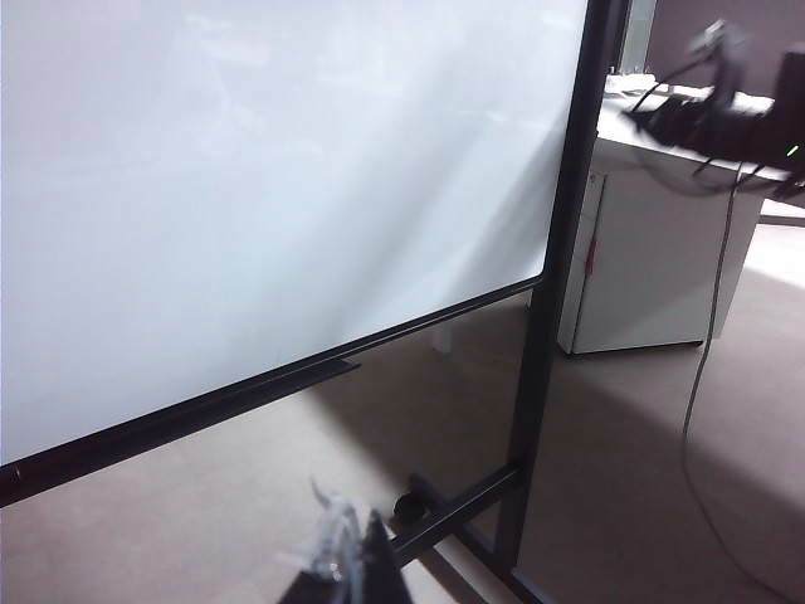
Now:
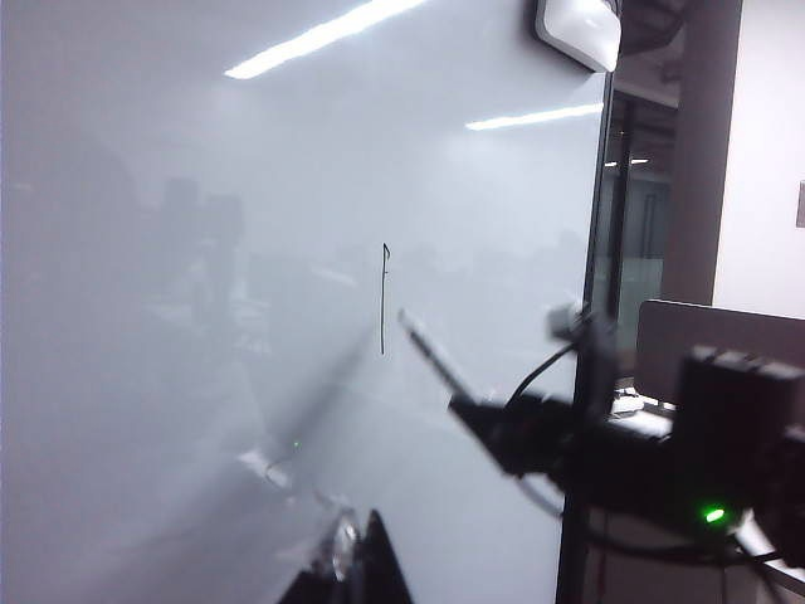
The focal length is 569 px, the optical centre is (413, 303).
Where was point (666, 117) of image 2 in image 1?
out of view
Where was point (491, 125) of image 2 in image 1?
out of view
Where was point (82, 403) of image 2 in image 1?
out of view
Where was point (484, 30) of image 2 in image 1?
out of view
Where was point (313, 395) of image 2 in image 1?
out of view
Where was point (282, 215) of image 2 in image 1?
out of view
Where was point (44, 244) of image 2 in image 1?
out of view
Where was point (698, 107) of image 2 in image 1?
out of view
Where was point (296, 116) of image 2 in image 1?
out of view
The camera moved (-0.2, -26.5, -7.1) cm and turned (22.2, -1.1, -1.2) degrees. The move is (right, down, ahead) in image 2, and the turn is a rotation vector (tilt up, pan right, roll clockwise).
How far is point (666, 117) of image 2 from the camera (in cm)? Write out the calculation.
Match in image 1: out of view, so can't triangulate
Estimated depth ≈ 327.6 cm
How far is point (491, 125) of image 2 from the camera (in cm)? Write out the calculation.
Match in image 1: out of view, so can't triangulate
Estimated depth ≈ 59.4 cm
